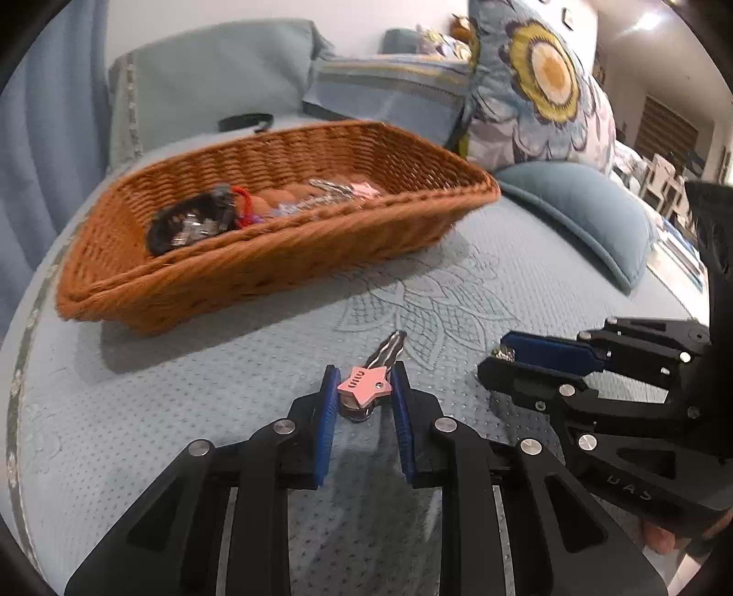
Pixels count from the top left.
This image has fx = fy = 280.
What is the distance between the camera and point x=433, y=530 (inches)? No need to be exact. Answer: 3 in
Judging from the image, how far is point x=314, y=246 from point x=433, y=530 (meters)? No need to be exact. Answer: 0.14 m
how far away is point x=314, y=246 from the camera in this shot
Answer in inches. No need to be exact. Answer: 5 in
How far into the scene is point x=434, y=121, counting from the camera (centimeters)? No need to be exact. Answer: 42 cm
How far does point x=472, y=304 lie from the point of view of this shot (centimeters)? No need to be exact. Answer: 17 cm
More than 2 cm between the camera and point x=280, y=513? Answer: yes
